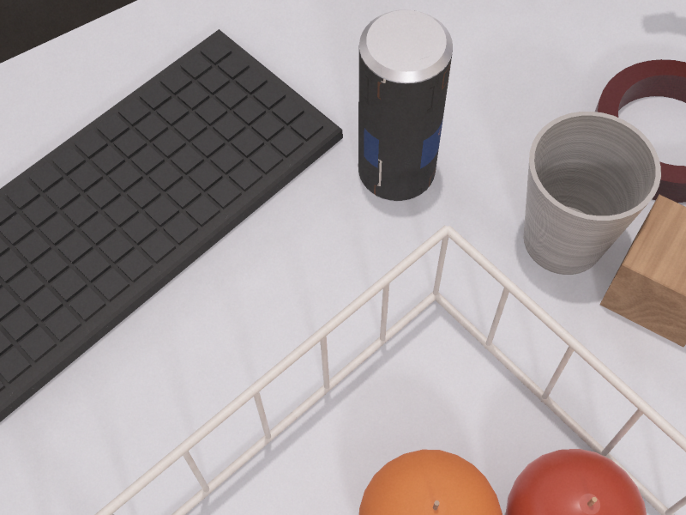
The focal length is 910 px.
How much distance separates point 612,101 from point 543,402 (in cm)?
21.9

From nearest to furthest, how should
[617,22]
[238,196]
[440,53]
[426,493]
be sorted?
[426,493], [440,53], [238,196], [617,22]

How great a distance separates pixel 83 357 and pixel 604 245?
32.7cm

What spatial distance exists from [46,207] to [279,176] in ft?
0.506

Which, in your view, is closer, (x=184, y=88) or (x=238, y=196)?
(x=238, y=196)

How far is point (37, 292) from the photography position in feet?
1.889

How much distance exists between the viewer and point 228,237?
609mm

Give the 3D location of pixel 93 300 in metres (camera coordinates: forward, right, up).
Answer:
(0.570, -0.155, -0.027)

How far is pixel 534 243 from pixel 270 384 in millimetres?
188

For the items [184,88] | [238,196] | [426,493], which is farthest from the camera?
[184,88]

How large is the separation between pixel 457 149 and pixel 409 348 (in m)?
0.154

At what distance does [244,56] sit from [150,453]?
11.51 inches

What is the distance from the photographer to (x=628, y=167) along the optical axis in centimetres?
55.5

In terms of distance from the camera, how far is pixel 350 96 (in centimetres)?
66.3

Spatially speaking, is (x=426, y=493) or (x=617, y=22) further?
(x=617, y=22)

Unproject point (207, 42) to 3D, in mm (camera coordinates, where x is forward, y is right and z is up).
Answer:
(670, -99, 158)

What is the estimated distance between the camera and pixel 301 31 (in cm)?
69.2

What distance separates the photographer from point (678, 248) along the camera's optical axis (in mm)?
538

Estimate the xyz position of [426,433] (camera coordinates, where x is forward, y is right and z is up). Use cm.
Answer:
(54.5, 5.0, -10.5)

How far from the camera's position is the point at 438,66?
0.507 metres

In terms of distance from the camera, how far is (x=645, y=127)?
2.124 ft

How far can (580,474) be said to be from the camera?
467 millimetres
